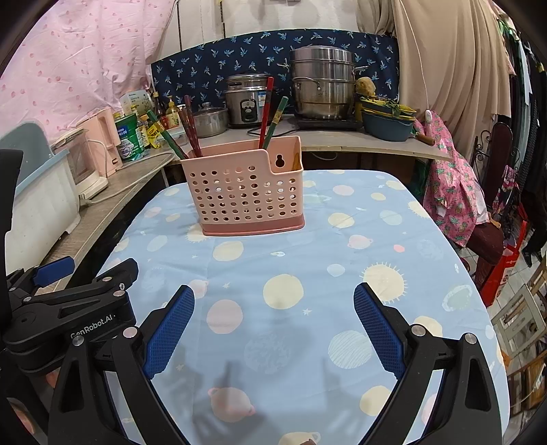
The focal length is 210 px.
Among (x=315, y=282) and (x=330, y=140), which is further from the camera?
(x=330, y=140)

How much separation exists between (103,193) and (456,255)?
33.57 inches

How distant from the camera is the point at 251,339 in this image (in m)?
0.220

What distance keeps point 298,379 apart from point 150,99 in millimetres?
1465

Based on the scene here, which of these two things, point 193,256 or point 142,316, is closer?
point 142,316

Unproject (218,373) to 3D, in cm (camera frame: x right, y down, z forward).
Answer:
(-6.1, 15.7, 18.8)

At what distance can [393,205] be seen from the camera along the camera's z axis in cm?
39.5

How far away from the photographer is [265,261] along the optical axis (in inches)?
12.33

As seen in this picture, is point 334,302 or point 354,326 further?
point 334,302

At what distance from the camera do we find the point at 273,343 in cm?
21.5

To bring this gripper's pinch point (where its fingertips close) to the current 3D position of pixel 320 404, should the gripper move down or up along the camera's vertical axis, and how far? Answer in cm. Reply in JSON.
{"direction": "down", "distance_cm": 13.7}

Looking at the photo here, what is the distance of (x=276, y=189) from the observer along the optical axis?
31.9cm

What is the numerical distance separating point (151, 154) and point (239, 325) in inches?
33.90

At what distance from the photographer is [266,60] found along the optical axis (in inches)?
34.26

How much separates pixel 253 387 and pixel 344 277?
0.183 metres

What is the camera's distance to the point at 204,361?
19.9cm

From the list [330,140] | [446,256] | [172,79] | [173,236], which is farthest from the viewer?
[172,79]

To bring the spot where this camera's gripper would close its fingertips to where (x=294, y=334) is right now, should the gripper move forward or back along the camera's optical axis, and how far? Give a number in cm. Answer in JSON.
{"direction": "forward", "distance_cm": 9.3}

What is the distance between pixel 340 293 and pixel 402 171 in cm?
77.6

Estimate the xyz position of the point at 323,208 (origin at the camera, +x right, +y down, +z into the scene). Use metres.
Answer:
(0.094, -0.042, 0.407)

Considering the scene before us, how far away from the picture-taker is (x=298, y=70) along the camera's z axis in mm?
668

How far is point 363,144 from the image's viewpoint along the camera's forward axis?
648 mm

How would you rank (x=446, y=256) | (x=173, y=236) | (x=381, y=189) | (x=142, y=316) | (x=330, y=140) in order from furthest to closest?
1. (x=330, y=140)
2. (x=381, y=189)
3. (x=173, y=236)
4. (x=446, y=256)
5. (x=142, y=316)

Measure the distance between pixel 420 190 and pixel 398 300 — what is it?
828mm

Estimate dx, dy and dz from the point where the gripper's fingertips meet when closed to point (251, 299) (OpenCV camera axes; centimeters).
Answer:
(-3.1, 5.3, 13.4)

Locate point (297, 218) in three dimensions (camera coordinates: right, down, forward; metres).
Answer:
(0.038, -0.019, 0.360)

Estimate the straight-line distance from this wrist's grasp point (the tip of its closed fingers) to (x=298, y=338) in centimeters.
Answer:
12.6
